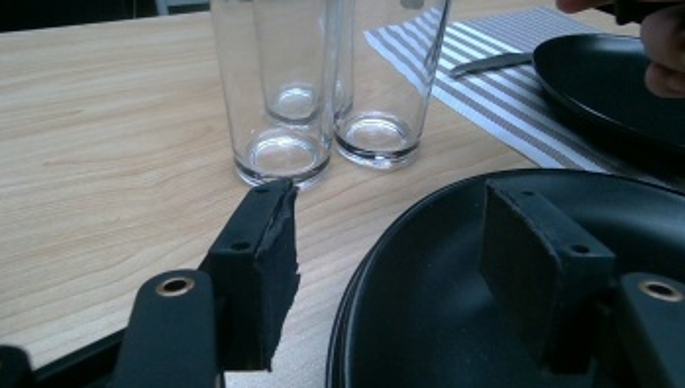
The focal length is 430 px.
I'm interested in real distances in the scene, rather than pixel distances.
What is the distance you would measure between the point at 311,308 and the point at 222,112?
17.6cm

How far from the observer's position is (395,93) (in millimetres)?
231

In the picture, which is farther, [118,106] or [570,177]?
[118,106]

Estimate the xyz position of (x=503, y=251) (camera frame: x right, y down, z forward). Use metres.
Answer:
(0.034, 0.012, 0.090)

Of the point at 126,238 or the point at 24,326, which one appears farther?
the point at 126,238

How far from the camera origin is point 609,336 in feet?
0.216

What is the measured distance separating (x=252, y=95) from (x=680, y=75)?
0.193 m

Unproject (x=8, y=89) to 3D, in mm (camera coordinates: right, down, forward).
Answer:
(-244, -77, 312)

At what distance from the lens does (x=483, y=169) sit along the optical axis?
0.271 meters

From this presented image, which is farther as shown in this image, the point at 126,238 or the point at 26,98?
the point at 26,98

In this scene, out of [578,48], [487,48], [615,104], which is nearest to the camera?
[615,104]

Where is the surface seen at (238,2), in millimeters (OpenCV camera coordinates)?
(-43, -80, 177)

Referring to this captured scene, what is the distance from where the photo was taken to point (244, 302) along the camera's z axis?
0.076 meters

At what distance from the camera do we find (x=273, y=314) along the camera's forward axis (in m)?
0.084

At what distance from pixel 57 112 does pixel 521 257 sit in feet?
1.051

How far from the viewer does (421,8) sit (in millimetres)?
202

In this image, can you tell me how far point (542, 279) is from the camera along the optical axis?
74 mm

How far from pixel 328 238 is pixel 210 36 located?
0.290 m

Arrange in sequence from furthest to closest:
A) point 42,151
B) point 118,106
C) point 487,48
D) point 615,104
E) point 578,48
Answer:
1. point 487,48
2. point 578,48
3. point 615,104
4. point 118,106
5. point 42,151

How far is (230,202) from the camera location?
23.4cm

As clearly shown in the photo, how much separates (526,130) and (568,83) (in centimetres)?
8.5

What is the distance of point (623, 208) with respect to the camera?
20.4 centimetres
